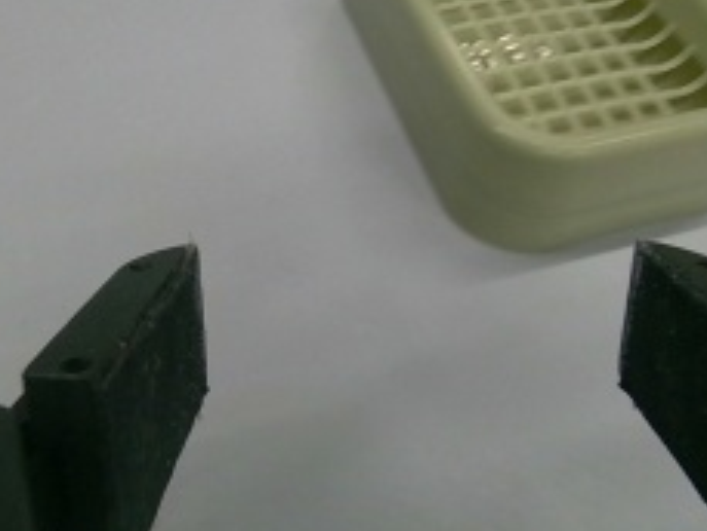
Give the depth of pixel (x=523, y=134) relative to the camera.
14.6 cm
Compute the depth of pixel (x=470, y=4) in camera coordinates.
19.7 cm
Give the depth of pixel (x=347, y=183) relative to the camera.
17.7 cm
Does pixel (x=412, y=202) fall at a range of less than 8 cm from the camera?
no
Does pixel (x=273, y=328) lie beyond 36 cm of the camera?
no
